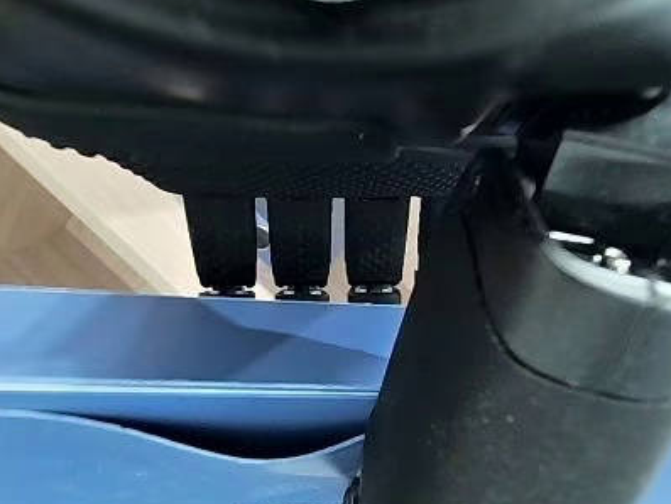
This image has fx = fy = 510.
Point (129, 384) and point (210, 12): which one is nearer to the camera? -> point (210, 12)
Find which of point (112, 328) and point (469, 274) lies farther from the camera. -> point (112, 328)
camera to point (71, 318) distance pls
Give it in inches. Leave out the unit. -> 4.6
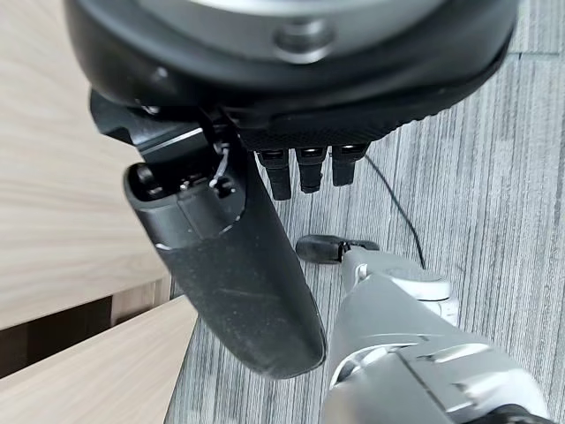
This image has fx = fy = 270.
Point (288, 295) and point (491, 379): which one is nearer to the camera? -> point (288, 295)
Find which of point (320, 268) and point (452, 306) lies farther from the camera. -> point (320, 268)
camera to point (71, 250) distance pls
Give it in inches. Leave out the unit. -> 14.4
